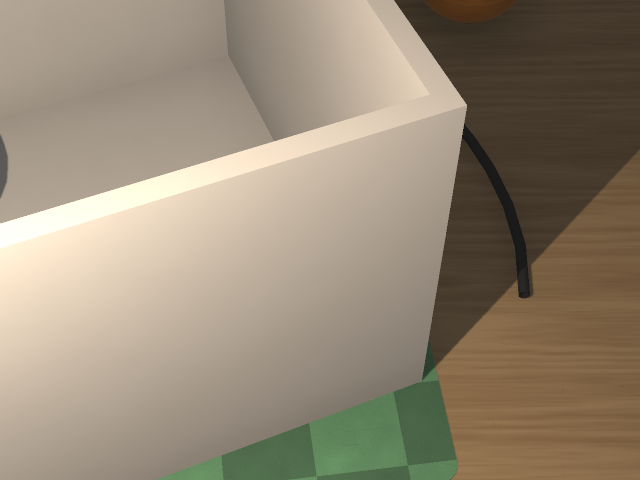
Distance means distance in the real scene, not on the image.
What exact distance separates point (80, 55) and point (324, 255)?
0.314m

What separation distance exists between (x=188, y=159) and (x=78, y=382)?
259 mm

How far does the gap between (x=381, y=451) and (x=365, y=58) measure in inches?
8.48

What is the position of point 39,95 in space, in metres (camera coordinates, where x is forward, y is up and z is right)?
(0.730, 0.097, -0.188)

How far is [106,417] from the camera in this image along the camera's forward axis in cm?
51.0

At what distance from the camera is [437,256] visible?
1.705 ft

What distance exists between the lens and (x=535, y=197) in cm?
69.9

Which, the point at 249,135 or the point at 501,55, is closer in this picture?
the point at 249,135

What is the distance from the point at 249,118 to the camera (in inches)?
28.89

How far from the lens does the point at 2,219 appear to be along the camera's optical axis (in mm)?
679

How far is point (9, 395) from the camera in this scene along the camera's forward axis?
0.466m

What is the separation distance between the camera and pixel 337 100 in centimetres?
56.4

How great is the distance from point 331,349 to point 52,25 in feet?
0.974

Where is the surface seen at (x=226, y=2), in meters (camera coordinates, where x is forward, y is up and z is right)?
(0.727, 0.158, -0.062)

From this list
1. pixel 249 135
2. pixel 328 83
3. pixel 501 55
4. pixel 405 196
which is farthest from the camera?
pixel 501 55

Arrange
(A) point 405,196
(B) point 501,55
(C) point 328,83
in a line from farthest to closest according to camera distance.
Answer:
(B) point 501,55 > (C) point 328,83 > (A) point 405,196

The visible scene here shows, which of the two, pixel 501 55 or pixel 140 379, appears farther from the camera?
pixel 501 55

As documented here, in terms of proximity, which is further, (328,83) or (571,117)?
(571,117)

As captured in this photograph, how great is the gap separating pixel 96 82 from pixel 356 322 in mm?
305

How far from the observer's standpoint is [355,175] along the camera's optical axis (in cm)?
44.6

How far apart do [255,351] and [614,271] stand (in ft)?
0.843

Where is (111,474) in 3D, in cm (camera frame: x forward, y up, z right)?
(55.3, -11.9, -10.6)

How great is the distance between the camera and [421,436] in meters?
0.594
